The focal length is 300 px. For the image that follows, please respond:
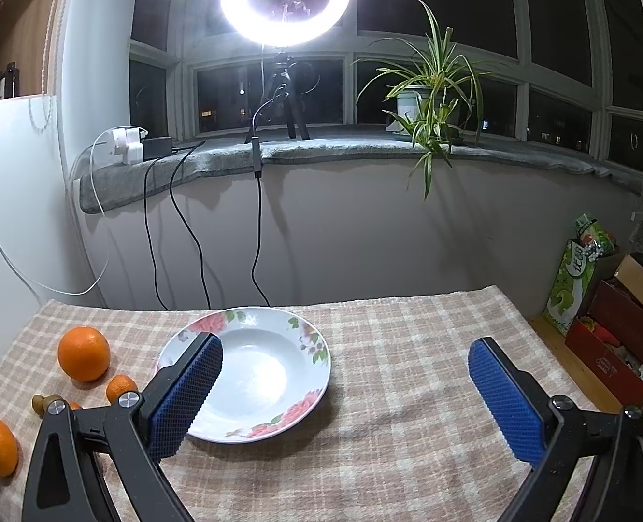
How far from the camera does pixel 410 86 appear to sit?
1.536 ft

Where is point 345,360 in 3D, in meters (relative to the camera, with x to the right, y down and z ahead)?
(0.025, 0.108, 0.309)

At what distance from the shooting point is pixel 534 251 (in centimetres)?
59.2

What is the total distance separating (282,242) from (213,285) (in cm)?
17.9

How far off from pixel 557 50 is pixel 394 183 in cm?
156.2

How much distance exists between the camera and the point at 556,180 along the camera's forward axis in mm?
508

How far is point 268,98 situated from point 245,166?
5.81 inches

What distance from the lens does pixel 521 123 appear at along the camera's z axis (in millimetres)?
1116

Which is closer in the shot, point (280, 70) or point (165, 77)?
point (280, 70)

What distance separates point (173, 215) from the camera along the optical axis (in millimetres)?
515

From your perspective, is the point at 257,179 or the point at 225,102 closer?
the point at 257,179

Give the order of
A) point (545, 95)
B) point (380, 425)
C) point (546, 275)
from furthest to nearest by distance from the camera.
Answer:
point (545, 95) > point (546, 275) > point (380, 425)

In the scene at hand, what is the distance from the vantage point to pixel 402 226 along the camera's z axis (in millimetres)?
549

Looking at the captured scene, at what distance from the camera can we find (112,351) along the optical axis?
0.308 m

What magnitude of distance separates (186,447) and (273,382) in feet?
0.366

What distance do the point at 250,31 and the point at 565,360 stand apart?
3.363ft

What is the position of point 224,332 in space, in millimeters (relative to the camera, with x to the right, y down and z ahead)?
(-113, 83, 326)

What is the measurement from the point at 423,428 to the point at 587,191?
0.736 m

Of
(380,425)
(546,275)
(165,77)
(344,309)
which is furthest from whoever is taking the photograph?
(165,77)

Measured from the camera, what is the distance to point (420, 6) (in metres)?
0.899

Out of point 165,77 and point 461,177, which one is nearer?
point 461,177

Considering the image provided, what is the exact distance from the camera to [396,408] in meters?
0.247

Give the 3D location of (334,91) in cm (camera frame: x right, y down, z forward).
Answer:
(4.3, -71.8, 111.8)
